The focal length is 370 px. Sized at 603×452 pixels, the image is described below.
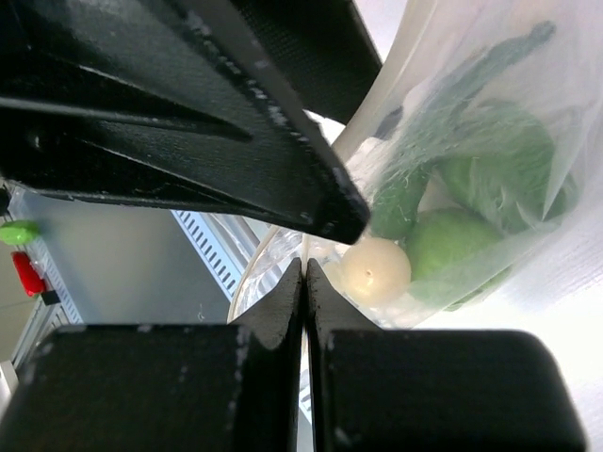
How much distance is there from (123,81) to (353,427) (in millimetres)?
76

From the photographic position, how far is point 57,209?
2.288 ft

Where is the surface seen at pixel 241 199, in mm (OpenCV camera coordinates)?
(-16, -7, 94)

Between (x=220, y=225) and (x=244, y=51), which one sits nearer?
(x=244, y=51)

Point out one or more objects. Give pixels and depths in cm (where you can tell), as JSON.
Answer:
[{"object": "zip-top bag", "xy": [490, 180], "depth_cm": 27.0}, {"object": "small white ball", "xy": [376, 268]}, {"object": "lime-green ball", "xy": [452, 245]}]

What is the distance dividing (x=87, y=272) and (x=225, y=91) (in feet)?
2.302

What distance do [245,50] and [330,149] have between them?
2.8 cm

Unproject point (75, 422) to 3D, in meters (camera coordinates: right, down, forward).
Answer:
(-0.019, 0.016, 0.030)

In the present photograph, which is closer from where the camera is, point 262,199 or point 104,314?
point 262,199

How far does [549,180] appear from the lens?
255mm

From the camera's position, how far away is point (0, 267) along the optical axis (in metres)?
1.156

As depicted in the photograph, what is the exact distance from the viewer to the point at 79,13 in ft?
0.216

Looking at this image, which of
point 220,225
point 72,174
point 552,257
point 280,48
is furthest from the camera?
point 220,225

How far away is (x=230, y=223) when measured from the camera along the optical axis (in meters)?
0.450

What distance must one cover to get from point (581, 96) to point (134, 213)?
21.69 inches

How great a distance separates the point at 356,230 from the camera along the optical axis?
98mm

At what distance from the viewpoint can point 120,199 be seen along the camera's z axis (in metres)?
0.090

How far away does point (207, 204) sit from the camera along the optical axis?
0.311 ft
